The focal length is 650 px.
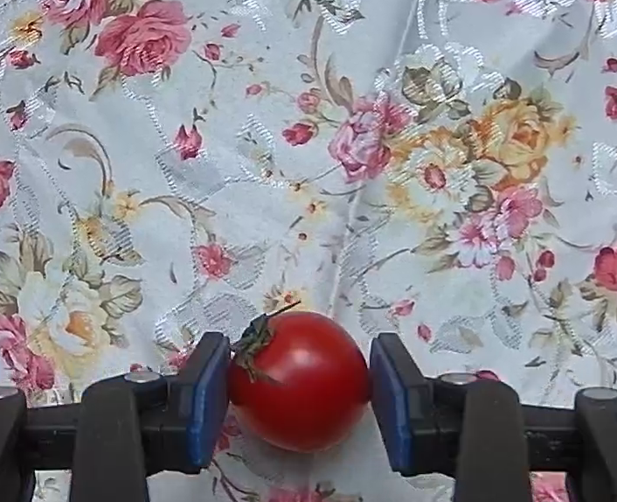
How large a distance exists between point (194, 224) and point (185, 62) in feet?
0.154

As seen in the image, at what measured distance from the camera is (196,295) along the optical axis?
179mm

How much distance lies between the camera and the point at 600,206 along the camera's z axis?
0.586 ft

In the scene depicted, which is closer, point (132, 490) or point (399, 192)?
point (132, 490)

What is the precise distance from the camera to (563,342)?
178 millimetres

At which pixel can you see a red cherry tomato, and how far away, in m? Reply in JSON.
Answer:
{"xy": [303, 384], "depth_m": 0.142}

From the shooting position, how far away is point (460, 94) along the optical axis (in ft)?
0.588

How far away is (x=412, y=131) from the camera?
0.180m

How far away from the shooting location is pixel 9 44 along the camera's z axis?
0.181m

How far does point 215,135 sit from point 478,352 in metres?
0.096

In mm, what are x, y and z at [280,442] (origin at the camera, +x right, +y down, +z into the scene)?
(-6, 45, 149)

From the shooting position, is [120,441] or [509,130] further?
[509,130]

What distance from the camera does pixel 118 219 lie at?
180 mm

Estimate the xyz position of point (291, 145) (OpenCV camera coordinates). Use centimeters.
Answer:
(-0.5, -2.9, 18.0)

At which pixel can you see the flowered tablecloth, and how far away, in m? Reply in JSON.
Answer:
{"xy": [211, 21], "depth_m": 0.181}

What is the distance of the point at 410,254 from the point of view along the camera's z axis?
0.588ft

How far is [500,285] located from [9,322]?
0.143 meters

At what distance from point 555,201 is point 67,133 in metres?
0.143
